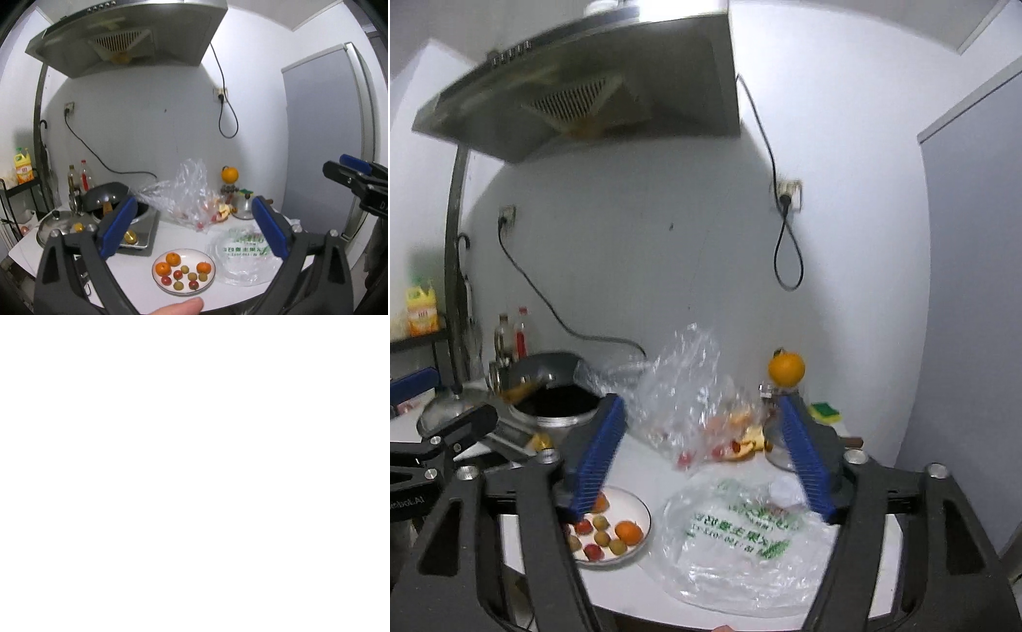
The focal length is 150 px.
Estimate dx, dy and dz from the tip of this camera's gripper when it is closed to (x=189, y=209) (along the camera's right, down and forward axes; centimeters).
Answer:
(-1.3, 18.0, 44.9)

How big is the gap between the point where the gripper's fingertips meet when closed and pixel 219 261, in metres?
0.350

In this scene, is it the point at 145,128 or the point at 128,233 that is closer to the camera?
the point at 128,233

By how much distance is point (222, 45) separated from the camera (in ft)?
2.663

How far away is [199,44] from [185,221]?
0.809 m

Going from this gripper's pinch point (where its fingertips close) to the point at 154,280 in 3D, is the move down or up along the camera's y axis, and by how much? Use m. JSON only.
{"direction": "down", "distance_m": 0.313}

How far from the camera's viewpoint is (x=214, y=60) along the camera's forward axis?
818 millimetres

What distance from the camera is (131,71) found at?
0.748 m

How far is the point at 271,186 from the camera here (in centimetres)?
97.5

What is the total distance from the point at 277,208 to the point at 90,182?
1.351m

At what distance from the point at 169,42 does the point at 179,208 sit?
2.599 feet

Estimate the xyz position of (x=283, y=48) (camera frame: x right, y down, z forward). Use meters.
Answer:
(0.812, -0.975, 0.886)

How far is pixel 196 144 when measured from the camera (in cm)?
85.7

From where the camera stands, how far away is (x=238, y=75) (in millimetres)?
853

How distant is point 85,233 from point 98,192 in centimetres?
61.4

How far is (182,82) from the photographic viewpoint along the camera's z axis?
0.805 meters

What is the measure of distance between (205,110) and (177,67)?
32.6cm

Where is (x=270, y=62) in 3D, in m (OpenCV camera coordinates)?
(0.606, -0.735, 0.879)

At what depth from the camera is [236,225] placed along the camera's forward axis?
58.1 centimetres

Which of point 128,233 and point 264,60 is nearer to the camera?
point 128,233

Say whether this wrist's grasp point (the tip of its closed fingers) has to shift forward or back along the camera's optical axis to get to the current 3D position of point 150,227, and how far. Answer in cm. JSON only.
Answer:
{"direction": "forward", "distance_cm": 32.8}

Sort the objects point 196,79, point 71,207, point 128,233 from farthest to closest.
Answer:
point 196,79, point 71,207, point 128,233

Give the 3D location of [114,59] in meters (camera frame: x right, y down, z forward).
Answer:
(-0.401, -0.500, 0.563)

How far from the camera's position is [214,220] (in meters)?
0.599

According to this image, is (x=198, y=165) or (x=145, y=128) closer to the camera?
(x=198, y=165)

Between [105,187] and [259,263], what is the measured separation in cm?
68.0

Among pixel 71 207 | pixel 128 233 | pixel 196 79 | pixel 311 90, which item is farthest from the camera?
pixel 196 79
